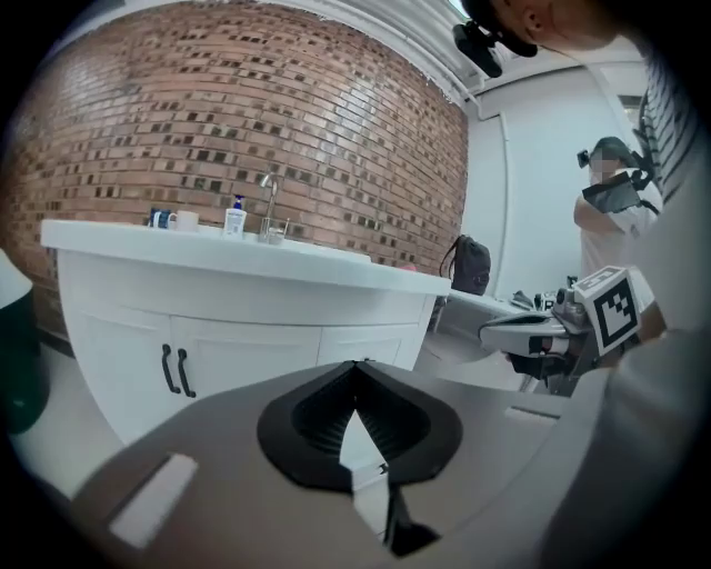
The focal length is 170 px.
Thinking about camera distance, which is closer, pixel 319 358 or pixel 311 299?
pixel 311 299

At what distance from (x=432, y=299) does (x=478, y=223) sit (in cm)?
114.0

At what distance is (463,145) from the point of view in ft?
3.673

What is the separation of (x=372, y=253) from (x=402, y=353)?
1.900 ft

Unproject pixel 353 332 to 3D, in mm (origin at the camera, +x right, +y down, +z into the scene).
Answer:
(-4, 117, 375)

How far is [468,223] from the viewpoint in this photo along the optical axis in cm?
122.4

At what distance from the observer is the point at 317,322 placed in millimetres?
331

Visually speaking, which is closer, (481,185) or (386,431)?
(386,431)

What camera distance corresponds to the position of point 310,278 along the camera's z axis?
0.267 meters

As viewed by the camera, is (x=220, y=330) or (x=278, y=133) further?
(x=278, y=133)

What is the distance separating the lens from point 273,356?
30.4cm

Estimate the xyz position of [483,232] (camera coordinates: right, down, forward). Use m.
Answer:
(1.015, -0.389, 1.112)

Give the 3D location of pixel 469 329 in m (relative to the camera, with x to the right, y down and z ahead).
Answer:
(0.862, 0.362, 1.104)

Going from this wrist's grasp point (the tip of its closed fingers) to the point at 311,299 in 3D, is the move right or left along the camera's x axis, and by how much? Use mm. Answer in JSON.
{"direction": "left", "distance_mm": 92}

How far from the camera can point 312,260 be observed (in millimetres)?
263

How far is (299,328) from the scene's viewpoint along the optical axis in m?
0.316

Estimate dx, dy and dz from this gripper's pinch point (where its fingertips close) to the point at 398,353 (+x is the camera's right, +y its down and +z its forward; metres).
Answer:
(0.119, 0.162, 0.359)

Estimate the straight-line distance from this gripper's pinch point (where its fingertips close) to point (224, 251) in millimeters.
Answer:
233

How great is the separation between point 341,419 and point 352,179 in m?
0.906

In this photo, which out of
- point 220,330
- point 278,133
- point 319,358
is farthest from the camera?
point 278,133

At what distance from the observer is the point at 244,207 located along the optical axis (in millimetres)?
584

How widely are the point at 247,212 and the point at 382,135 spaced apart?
2.757 ft

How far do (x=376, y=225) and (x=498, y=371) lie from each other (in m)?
0.924

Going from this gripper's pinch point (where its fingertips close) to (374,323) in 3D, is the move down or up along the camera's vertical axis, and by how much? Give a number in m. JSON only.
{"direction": "down", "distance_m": 0.050}

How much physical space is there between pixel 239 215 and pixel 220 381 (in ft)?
1.772

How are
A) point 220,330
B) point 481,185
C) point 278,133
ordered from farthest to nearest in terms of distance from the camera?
point 481,185 → point 278,133 → point 220,330

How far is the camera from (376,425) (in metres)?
0.082
